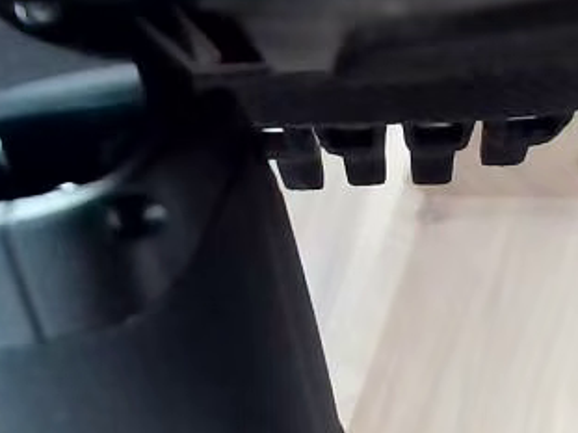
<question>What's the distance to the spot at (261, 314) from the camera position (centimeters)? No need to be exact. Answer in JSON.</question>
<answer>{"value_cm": 6}</answer>
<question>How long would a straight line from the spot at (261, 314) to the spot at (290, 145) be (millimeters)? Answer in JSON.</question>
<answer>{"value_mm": 51}</answer>
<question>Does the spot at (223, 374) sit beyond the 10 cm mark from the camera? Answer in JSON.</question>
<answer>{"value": false}</answer>
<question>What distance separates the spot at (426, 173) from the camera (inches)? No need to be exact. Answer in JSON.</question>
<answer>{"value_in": 6}</answer>
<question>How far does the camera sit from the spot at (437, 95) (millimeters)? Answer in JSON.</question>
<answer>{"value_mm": 71}</answer>
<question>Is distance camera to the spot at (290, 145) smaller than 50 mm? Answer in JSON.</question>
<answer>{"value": false}</answer>
